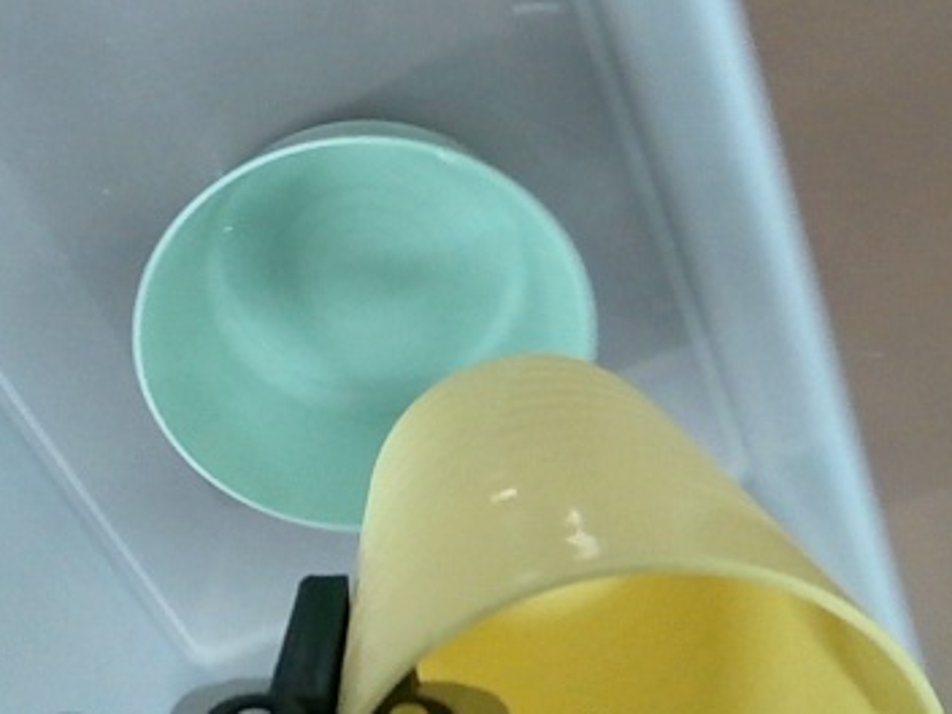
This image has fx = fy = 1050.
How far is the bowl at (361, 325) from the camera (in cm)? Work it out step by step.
Real span ~ 11.7 cm
Edge pixels: (171, 439), (519, 187)
Span in pixels = sqrt((519 - 171)**2 + (439 - 187)**2) = 430 px
Distance = focal length * real span / span in pixels = 1050 * 11.7 / 430 = 28.6 cm
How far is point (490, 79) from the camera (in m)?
0.291
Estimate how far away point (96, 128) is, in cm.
29.1
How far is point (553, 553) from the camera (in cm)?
13.7
